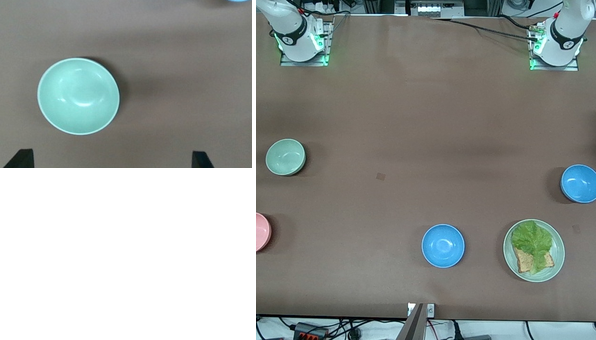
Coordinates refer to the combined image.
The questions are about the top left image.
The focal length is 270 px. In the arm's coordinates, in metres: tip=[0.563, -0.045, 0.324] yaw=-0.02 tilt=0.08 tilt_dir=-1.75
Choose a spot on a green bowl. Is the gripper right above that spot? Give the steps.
Green bowl: at (78, 96)
Where the gripper would land: (127, 56)
Gap right in the image ≈ -0.090 m
Gap up in the image ≈ -0.074 m
Image right, in the arm's axes = (cos(yaw), sin(yaw)) = (cos(-0.02), sin(-0.02)) = (1.000, -0.020)
Image up, in the arm's axes = (-sin(yaw), cos(yaw)) = (0.020, 1.000)
Move = gap right * image right + gap up * image up = -0.090 * (1.000, -0.020) + (-0.074) * (0.020, 1.000) = (-0.091, -0.072) m
Target = tip + move = (0.563, -0.045) + (-0.091, -0.072) = (0.472, -0.117) m
Length of the move = sqrt((-0.091)^2 + (-0.072)^2) = 0.116 m
Lined up (within 0.02 m)? 0.116 >= 0.02, so no
